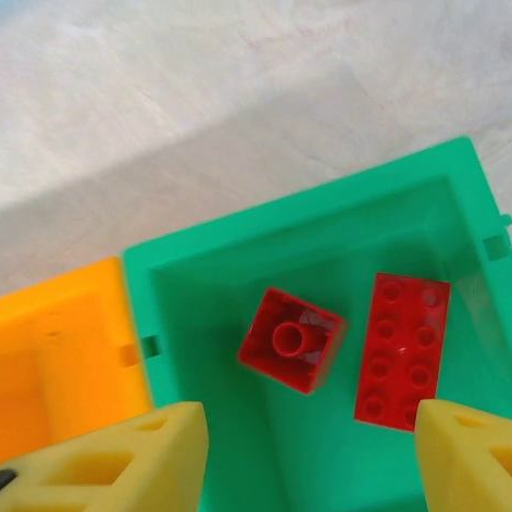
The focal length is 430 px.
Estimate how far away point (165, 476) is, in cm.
6.8
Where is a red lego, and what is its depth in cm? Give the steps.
Location: (402, 352)
Opposite edges: (391, 426), (414, 277)
Apparent size = √((414 - 391)² + (426 - 277)²) = 151 px
Real size ≈ 6.1 cm
Depth = focal length × real size / apparent size = 430 × 6.1 / 151 = 17.4 cm
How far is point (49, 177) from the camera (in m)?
0.249
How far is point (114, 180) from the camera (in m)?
0.239
